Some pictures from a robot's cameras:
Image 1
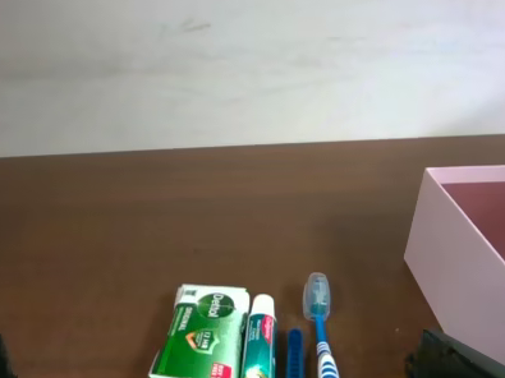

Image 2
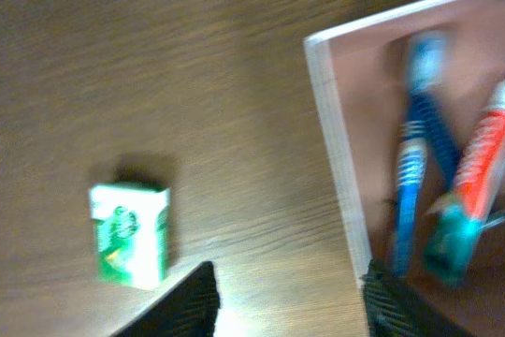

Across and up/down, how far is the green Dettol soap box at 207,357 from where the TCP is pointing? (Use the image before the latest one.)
left: 0 centimeters, down: 13 centimeters
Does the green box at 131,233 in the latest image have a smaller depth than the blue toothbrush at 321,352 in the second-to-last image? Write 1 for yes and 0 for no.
1
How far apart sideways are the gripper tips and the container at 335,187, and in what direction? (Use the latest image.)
right: 3 centimeters
